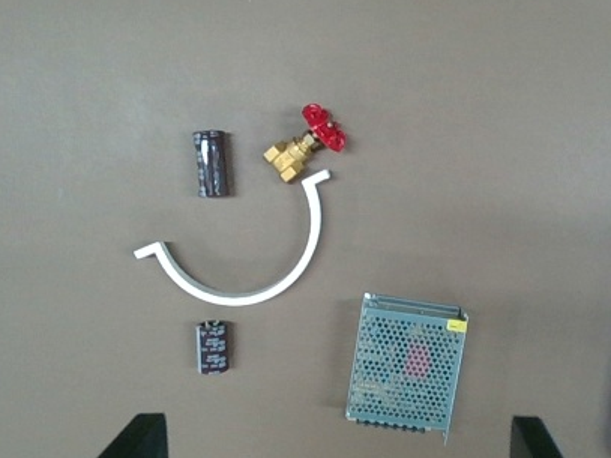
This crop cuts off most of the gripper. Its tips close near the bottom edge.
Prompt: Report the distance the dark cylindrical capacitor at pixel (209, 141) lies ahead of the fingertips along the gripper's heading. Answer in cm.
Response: 38.4 cm.

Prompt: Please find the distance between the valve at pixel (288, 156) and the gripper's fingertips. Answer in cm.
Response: 40.6 cm.

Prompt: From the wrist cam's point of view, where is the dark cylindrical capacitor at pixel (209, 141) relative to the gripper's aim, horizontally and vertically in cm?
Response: Left: 14.4 cm; up: 10.8 cm.

